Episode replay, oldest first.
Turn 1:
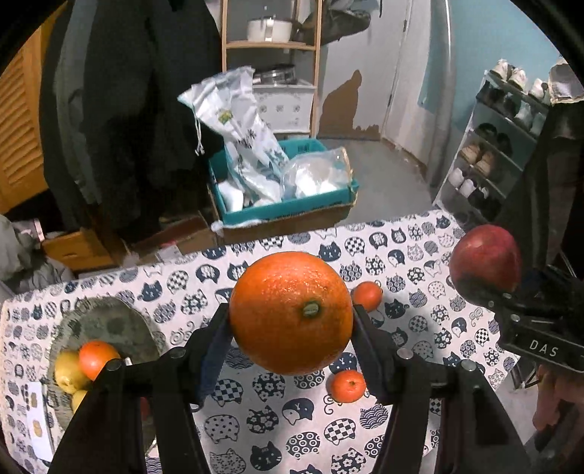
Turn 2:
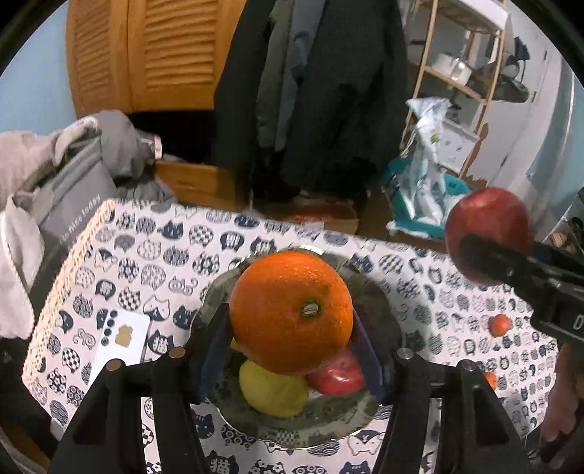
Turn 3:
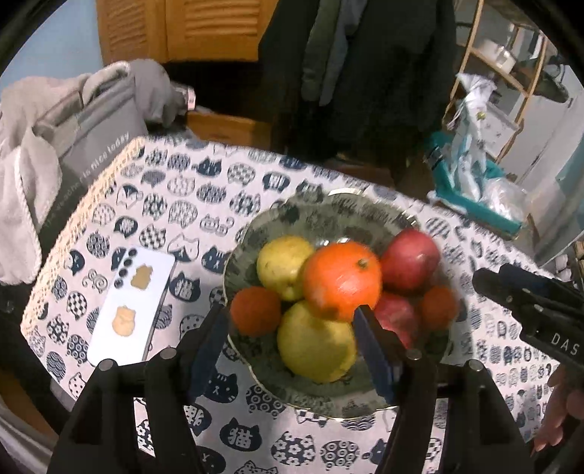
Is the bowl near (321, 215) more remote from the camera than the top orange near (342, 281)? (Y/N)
Y
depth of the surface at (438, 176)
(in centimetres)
That's 46.4 cm.
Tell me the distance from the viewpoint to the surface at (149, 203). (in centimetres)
Depth: 28.2 cm.
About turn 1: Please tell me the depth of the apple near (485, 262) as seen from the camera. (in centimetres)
12.4 cm.
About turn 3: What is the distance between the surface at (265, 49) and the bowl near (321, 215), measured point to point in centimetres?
They're about 42.8 cm apart.
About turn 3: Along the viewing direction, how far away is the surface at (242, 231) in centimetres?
Estimated at 28.7 cm.
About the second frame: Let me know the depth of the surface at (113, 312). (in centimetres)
Around 24.2 cm.
